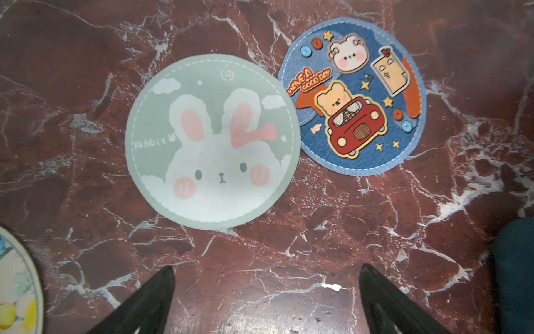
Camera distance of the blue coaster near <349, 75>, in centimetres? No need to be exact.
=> Depth: 22 cm.
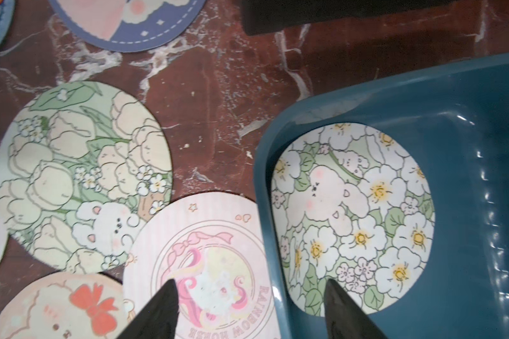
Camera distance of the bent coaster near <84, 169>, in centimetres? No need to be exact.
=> Depth: 22 cm.
